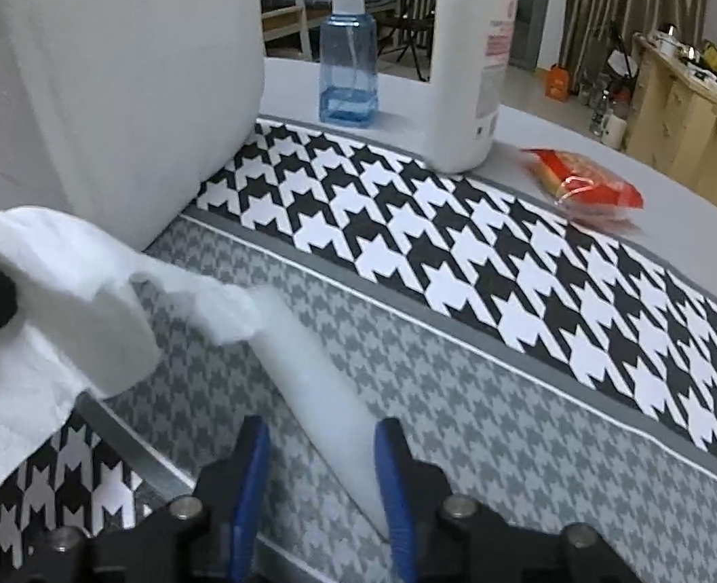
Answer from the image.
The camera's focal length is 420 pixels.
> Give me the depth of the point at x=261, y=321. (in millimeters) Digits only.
155
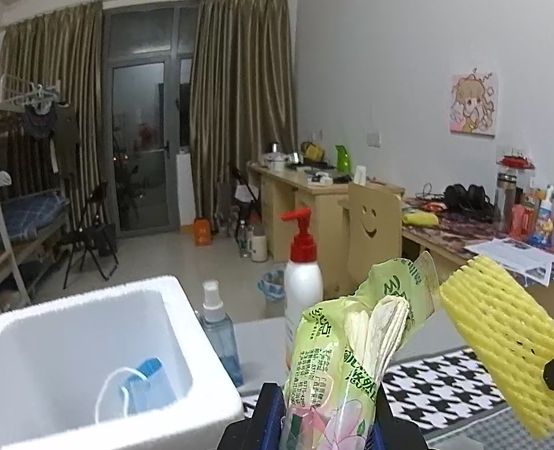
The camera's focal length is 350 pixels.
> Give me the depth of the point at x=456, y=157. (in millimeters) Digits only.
1551
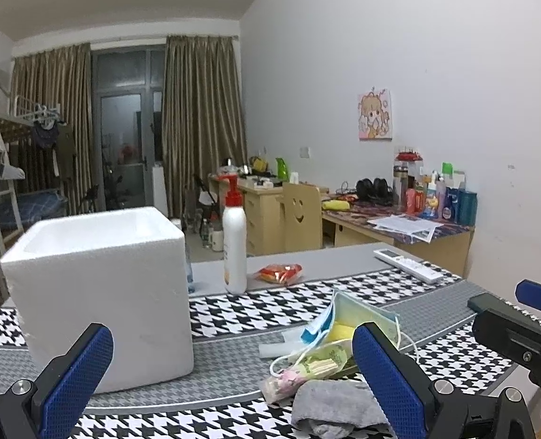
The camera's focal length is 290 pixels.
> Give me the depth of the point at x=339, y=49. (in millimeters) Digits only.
1800
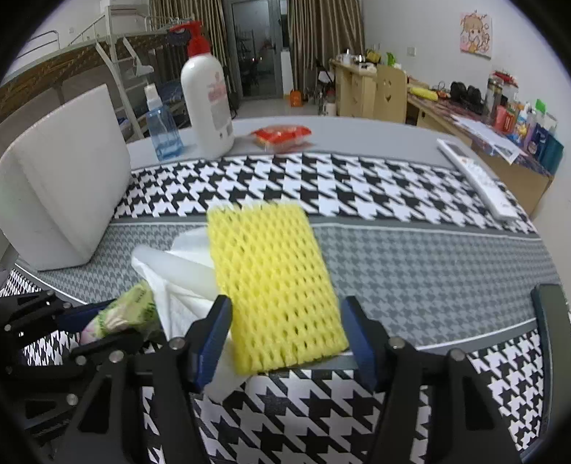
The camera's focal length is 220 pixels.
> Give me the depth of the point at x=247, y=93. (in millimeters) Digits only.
3266
